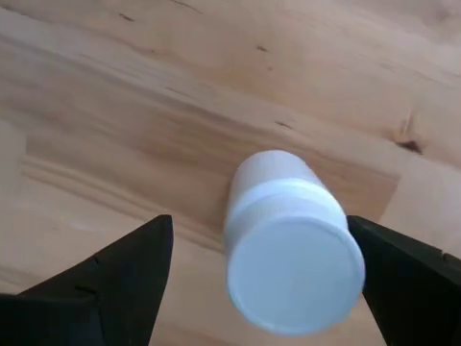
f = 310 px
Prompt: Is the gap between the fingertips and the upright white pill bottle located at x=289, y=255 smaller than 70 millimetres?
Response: yep

